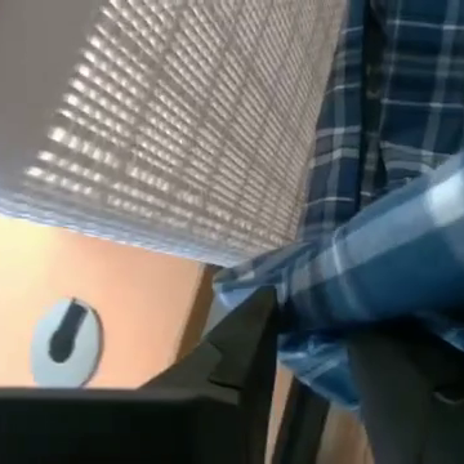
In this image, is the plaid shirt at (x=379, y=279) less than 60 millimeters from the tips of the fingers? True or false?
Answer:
True.
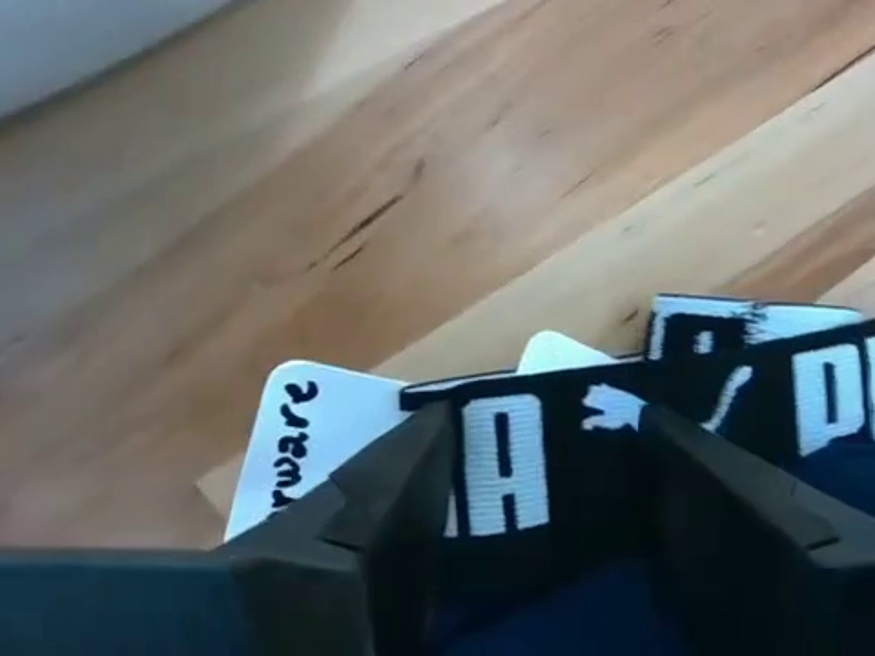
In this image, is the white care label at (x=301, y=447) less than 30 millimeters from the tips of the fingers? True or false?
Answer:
False.
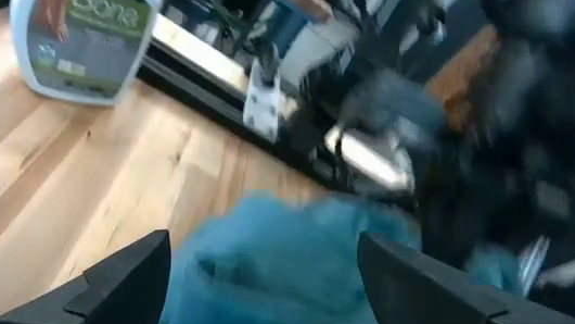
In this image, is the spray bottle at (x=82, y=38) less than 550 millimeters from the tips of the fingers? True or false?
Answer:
True.
